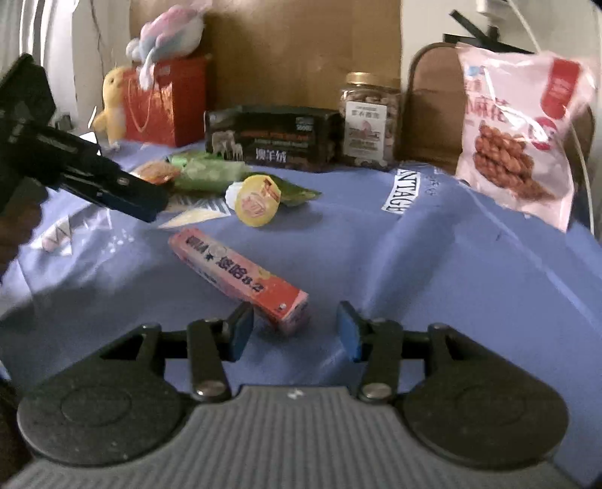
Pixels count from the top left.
Seen from the camera, the blue cloth near (x=433, y=271) lies at a depth of 189 mm.
Seen from the camera, the black box near (x=271, y=137) lies at a depth of 377 mm.
Seen from the camera, the surface at (x=275, y=302) lies at a depth of 145 mm.
Seen from the camera, the yellow lid near (x=257, y=201) lies at a depth of 244 mm.
Seen from the camera, the pink bag near (x=519, y=131) lies at a depth of 238 mm.
Seen from the camera, the jar near (x=371, y=120) lies at a depth of 373 mm.
From the lens, the red gift bag near (x=166, y=105) is about 485 mm away.
